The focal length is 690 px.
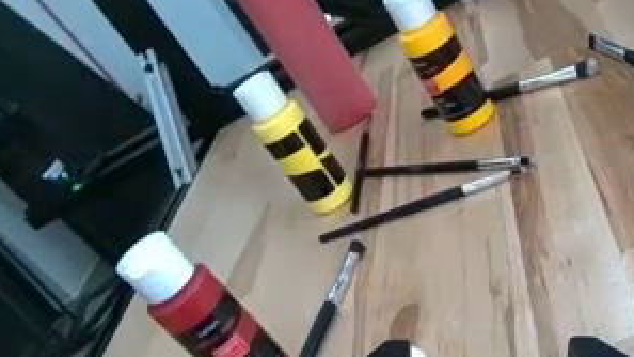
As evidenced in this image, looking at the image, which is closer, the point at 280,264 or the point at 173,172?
the point at 280,264

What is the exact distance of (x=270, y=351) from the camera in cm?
34.8

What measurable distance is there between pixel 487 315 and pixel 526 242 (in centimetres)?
4.7

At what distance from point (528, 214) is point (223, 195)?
0.343 meters

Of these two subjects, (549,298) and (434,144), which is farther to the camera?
(434,144)

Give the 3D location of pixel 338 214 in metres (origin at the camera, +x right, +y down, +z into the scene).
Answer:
(0.016, 0.025, 0.478)

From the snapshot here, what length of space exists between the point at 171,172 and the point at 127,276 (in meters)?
0.440

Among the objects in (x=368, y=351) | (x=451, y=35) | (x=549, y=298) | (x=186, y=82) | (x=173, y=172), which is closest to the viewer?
(x=549, y=298)

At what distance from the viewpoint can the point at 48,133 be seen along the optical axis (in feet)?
3.096

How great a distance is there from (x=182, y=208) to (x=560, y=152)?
15.41 inches

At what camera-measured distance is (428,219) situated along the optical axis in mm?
405

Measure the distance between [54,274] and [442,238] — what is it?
284.3 centimetres

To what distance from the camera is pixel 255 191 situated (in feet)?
1.972

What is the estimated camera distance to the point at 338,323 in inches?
14.73

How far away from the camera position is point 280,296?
43.6 cm

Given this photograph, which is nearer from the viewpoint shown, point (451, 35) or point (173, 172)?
point (451, 35)

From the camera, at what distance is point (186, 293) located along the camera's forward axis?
12.87 inches

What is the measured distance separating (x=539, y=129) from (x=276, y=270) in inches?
7.60

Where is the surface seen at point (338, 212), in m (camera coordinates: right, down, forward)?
(0.016, 0.024, 0.478)

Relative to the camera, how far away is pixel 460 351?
30.0cm

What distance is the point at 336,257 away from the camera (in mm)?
433

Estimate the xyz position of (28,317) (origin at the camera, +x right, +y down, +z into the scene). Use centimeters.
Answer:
(-109.4, 54.5, 283.7)

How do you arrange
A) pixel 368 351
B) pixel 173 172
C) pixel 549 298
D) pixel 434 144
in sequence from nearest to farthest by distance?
1. pixel 549 298
2. pixel 368 351
3. pixel 434 144
4. pixel 173 172
